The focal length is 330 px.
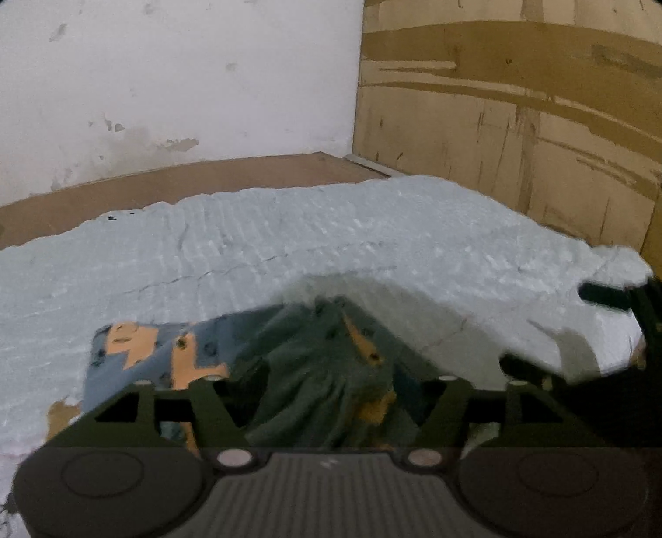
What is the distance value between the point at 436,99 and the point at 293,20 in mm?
739

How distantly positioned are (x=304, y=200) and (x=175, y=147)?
93.6 cm

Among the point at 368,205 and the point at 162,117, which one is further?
the point at 162,117

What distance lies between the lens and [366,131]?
1.396 metres

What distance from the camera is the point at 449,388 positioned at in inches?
3.45

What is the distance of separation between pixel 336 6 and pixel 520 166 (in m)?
1.124

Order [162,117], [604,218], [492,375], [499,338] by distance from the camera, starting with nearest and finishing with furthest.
[492,375] → [499,338] → [604,218] → [162,117]

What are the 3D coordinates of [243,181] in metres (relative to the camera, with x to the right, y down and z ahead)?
(-0.268, -0.272, 0.953)

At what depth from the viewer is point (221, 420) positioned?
7.3 centimetres

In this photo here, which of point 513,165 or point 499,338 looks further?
point 513,165

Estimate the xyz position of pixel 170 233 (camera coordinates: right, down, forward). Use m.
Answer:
(-0.243, -0.056, 0.448)

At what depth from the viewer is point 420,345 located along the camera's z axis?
259 millimetres

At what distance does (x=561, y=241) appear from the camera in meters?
0.488

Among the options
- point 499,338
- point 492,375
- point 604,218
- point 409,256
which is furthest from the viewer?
point 604,218

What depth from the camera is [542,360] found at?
8.88 inches

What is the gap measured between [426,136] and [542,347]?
39.46 inches

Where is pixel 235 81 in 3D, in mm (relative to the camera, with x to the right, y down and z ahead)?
(-394, -788, 1152)

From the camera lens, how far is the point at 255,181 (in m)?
0.949

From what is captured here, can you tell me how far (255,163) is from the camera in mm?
1200

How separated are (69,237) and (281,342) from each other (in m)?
0.489

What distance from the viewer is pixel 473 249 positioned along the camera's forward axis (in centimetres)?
45.7

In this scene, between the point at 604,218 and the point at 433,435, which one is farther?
the point at 604,218

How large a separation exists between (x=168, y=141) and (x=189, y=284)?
110.6cm
